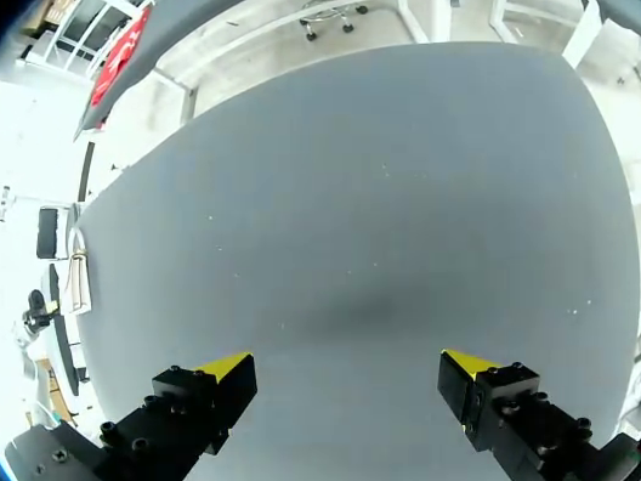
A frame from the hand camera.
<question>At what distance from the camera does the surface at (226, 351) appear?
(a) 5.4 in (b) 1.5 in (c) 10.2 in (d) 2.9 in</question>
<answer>c</answer>
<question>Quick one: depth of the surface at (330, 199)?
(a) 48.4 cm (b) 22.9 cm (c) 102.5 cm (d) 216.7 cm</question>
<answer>b</answer>
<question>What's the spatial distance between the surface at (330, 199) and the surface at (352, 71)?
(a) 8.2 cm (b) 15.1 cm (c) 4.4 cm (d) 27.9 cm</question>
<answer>b</answer>
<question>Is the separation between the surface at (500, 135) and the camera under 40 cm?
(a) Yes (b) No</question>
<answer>a</answer>
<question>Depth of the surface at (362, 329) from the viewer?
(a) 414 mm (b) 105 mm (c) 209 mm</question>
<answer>c</answer>
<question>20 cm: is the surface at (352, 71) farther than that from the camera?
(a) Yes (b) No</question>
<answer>a</answer>
